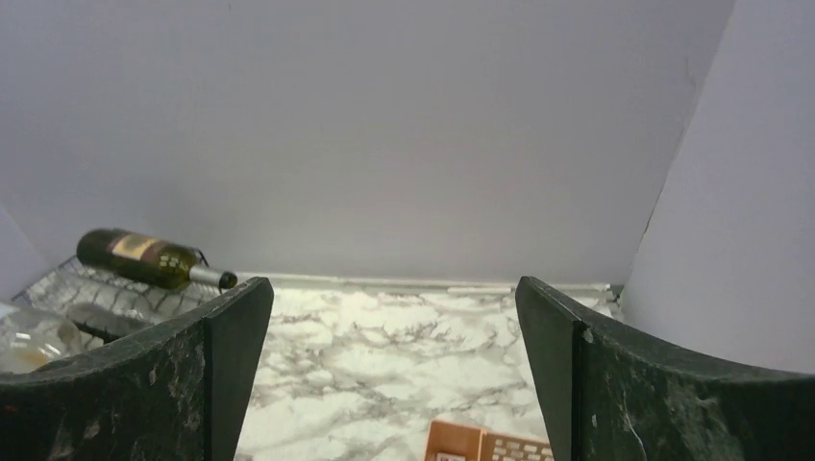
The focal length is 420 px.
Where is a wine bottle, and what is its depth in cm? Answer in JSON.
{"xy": [160, 263], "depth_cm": 63.1}
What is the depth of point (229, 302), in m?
0.116
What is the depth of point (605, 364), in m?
0.084
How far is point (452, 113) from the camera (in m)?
0.612
